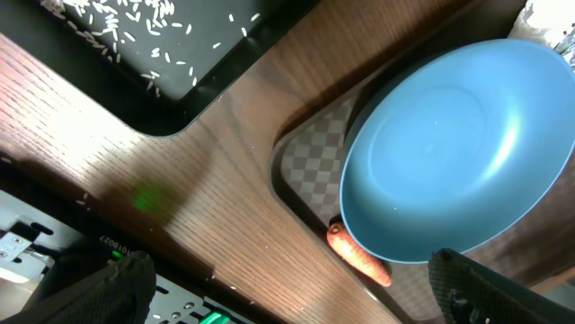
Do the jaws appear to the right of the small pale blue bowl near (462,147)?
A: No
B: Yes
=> A
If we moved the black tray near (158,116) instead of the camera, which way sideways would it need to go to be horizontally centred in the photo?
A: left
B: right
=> B
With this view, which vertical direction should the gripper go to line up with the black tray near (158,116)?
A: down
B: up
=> B
